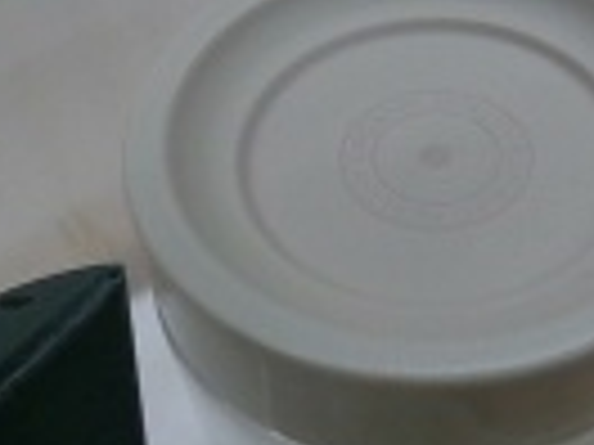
is the cream lid at [434, 186] closer than 22 cm to the camera
Return JSON.
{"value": true}
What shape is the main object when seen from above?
Round
The spot at [339, 60] and the cream lid at [434, 186]: distance? In cm, please. Round it. Return JSON.
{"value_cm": 3}
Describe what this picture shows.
A slightly blurry close-up of a pale grey or off-white round container or lid with a raised rim and faint ring markings in its centre, on a light surface, with a dark pointed object at the lower left.
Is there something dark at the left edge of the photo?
Yes, in the lower left
